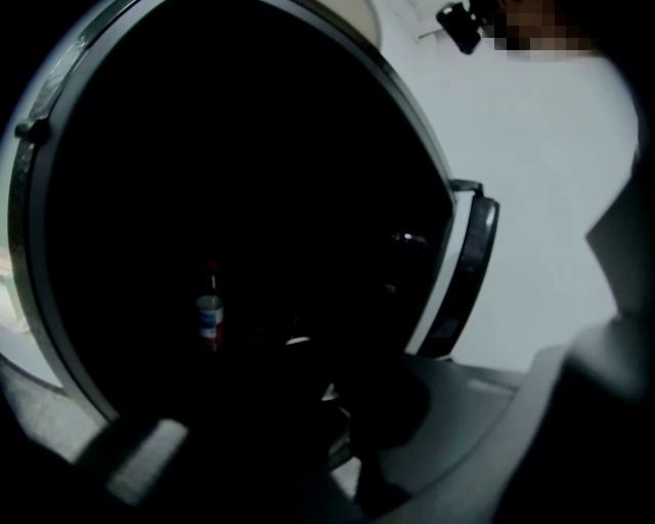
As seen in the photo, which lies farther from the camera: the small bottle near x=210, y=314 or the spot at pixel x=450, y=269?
The small bottle near x=210, y=314
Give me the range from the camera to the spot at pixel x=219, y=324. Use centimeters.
27.5cm
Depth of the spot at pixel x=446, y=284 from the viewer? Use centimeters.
19.7cm
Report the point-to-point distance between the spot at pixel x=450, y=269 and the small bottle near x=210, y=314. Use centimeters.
43.3cm
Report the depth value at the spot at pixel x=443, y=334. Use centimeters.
18.7cm
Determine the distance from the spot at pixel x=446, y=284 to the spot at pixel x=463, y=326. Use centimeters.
6.8cm
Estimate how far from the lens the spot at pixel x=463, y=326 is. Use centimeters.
17.0cm
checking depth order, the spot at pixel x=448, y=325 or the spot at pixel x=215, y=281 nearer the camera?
The spot at pixel x=448, y=325
